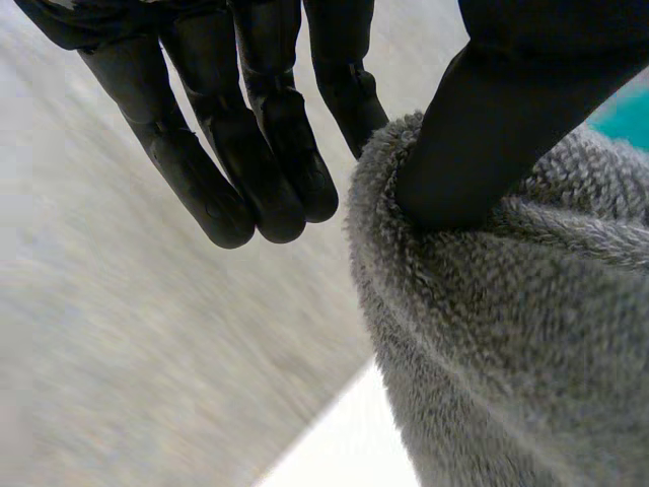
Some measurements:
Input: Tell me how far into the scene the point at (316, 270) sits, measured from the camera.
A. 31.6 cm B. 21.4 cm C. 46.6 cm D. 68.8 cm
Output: D.
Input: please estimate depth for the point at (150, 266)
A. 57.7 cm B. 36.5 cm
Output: A.
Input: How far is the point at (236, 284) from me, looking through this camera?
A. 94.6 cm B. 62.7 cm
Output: B.
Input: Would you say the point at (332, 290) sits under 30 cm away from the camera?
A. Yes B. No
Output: B.
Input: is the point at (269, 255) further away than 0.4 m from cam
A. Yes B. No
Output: A.
